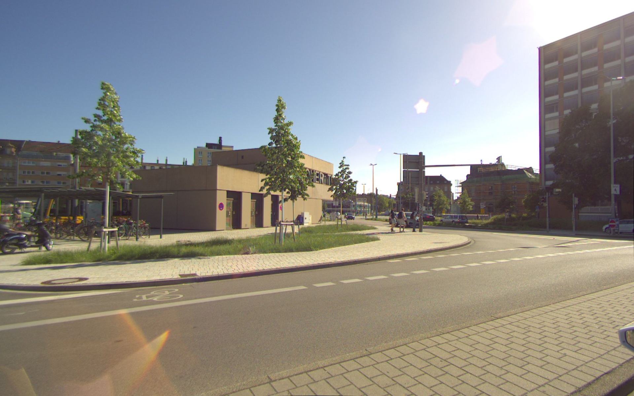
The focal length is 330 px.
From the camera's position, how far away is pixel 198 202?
77.9 ft

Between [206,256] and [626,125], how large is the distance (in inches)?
1959

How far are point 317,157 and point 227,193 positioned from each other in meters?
16.5

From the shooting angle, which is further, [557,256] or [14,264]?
[557,256]

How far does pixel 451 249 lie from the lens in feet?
39.1

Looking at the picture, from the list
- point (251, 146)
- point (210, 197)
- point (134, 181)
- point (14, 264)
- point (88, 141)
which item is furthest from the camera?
point (251, 146)

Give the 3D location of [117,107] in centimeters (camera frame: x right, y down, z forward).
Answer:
(-733, -324, 1181)

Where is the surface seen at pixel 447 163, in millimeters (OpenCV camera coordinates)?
(10678, -2945, 27020)

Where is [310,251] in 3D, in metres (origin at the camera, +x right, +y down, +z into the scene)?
(-0.32, 1.73, 11.46)

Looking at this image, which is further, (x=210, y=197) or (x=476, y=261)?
(x=210, y=197)

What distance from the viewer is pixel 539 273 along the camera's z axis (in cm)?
743

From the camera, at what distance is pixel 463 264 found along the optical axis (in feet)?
28.2

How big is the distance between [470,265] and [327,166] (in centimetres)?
3382

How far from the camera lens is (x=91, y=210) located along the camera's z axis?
23647 millimetres

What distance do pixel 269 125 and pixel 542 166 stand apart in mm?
78965

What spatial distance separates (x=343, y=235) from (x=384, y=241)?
2050 mm

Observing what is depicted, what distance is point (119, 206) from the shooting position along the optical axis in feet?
98.7

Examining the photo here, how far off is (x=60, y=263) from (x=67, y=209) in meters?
16.9

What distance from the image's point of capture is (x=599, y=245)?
13.8 meters

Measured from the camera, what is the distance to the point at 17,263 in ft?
30.4

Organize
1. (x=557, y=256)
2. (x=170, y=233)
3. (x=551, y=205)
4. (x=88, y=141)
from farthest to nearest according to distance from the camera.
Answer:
(x=551, y=205) > (x=170, y=233) > (x=88, y=141) > (x=557, y=256)

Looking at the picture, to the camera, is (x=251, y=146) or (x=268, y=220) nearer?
(x=268, y=220)

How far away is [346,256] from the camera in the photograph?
971cm
